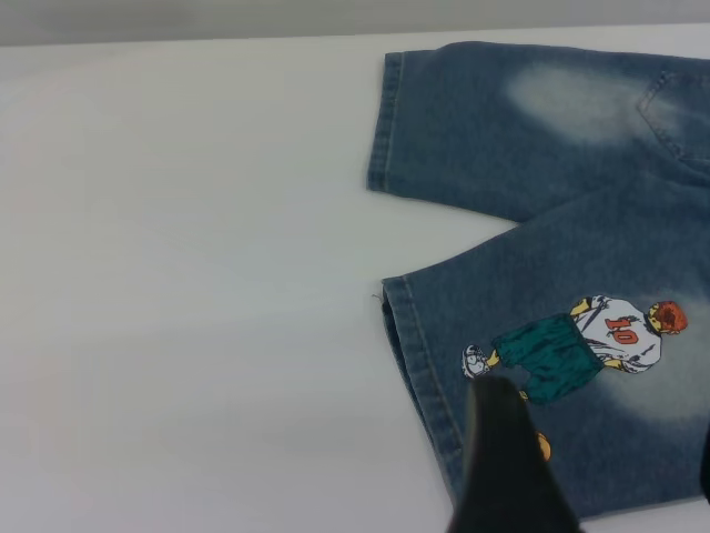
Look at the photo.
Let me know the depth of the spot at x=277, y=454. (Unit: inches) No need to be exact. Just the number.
18
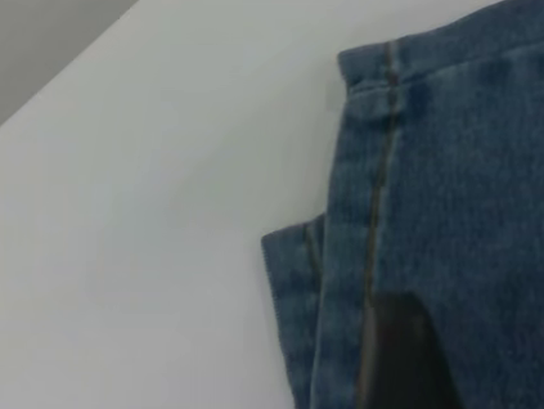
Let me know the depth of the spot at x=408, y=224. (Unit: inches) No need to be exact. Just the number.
9
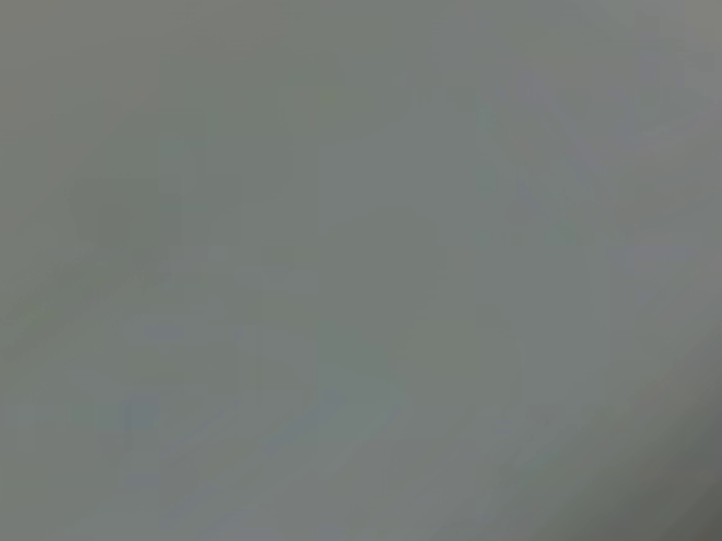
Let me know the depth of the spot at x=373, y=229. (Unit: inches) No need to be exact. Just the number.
20
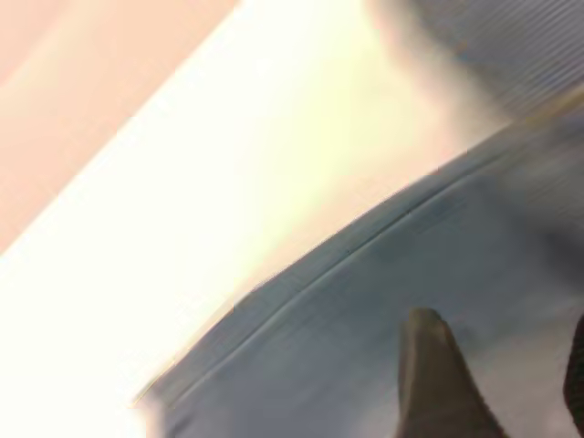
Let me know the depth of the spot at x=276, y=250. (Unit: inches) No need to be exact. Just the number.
11
